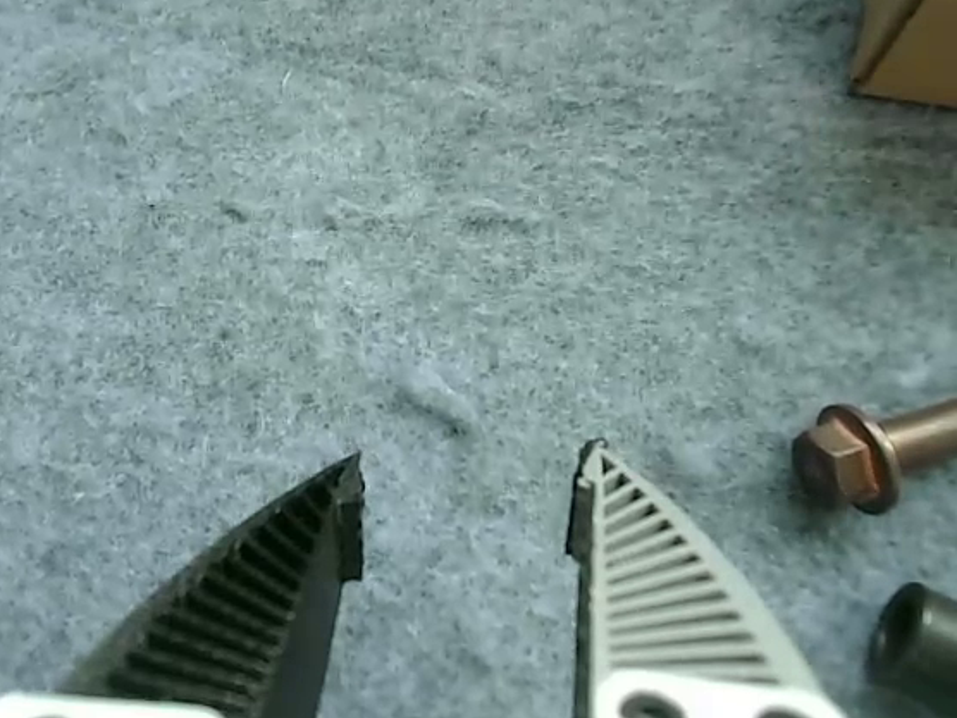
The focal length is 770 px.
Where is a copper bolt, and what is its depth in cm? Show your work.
Location: (856, 457)
Opposite edges: (873, 419), (878, 512)
Size in pixels = sqrt((878 - 873)**2 + (512 - 419)**2) = 93 px
Physical size ~ 1.6 cm
Distance = focal length * physical size / size in pixels = 770 * 1.6 / 93 = 13.2 cm
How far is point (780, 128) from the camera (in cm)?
17.4
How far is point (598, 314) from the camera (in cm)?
16.6
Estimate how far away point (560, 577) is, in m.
0.150
